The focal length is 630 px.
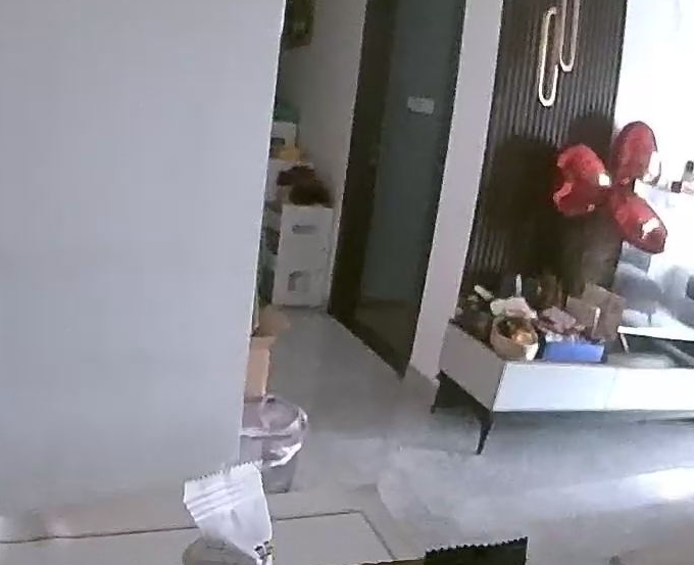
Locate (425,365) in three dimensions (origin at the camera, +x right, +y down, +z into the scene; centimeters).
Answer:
(34.2, 35.1, 272.7)

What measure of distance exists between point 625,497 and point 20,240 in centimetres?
223.3

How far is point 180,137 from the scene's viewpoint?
1.18 m

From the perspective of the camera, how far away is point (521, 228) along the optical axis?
2535mm

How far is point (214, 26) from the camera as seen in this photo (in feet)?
3.77

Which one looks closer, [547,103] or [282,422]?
[282,422]

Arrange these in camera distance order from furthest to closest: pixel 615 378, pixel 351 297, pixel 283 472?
pixel 351 297 → pixel 615 378 → pixel 283 472

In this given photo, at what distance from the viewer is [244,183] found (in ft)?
4.16

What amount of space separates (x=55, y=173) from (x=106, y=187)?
0.10 m

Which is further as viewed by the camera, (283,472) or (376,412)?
(376,412)

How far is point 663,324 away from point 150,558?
10.214 feet

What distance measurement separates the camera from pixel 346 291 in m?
3.56

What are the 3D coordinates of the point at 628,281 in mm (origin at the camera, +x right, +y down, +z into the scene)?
(1316, -75, 2757)

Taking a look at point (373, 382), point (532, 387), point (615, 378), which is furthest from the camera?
point (373, 382)

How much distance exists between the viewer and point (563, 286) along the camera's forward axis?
260.8 centimetres

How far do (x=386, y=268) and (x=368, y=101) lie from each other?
927 millimetres

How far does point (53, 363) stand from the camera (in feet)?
3.88

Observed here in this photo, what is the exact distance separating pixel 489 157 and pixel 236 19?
4.740ft

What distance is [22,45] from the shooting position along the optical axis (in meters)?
1.00

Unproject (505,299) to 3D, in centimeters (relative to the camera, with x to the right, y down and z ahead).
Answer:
(59.6, 4.4, 232.6)

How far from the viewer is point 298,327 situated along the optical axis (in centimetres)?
331.0

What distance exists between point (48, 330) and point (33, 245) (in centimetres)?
18.1

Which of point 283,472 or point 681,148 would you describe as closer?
point 283,472
